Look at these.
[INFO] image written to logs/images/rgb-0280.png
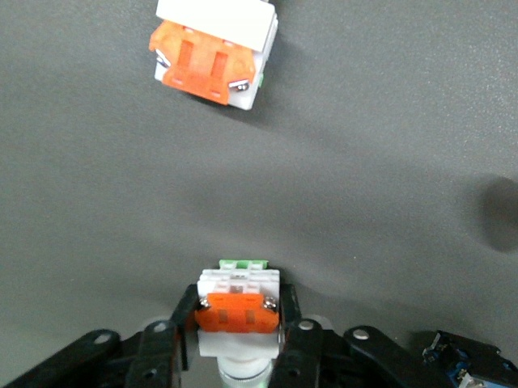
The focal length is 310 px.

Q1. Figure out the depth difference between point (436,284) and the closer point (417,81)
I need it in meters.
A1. 0.027

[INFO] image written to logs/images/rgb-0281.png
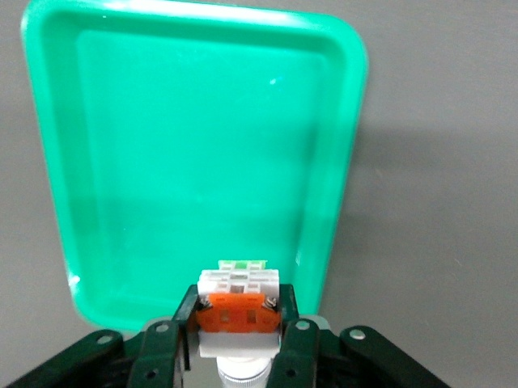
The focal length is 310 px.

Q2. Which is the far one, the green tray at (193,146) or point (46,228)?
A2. point (46,228)

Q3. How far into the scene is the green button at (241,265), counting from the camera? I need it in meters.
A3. 0.156

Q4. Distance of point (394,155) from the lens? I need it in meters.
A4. 0.282

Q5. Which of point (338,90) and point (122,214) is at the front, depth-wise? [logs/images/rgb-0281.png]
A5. point (338,90)

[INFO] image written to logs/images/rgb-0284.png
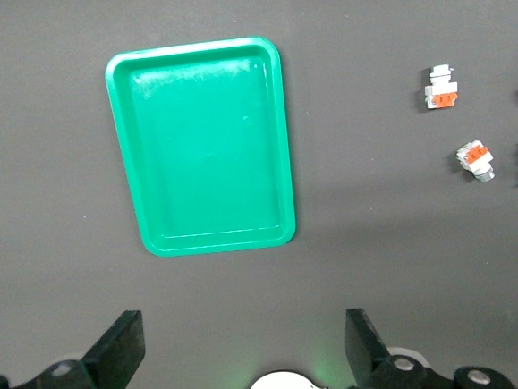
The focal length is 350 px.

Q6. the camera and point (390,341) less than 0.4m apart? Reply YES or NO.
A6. NO

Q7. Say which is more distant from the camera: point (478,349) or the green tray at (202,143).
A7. point (478,349)

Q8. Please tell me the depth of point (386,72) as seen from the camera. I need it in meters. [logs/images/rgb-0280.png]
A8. 0.127

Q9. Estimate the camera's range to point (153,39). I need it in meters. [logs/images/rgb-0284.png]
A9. 0.537

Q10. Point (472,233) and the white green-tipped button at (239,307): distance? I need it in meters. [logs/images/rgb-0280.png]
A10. 0.112

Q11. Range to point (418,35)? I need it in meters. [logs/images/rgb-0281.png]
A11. 0.244

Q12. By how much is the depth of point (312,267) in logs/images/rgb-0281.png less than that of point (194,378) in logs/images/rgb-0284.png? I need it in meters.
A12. 0.405

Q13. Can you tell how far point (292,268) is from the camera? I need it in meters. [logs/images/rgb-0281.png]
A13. 0.333

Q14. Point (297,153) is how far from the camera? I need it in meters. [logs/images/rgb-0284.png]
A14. 0.574

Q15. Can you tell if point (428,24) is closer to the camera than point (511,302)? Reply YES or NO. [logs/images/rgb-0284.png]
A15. YES

